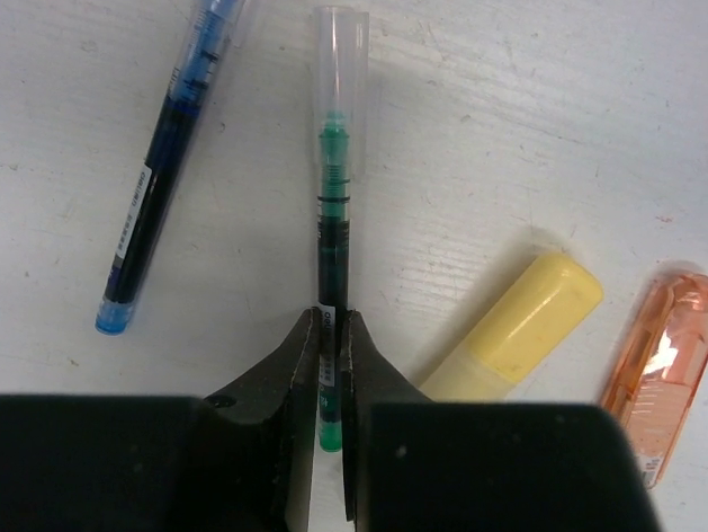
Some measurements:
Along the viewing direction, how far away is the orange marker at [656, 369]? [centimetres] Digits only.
14.7
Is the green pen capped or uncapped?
capped
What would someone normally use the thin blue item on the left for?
writing or drawing
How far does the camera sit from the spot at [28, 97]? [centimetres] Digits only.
12.6
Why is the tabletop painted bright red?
The tabletop isn't red; it is a pale whitish colour.
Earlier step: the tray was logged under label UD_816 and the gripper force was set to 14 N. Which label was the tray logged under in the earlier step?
The tray was logged under label UD_816.
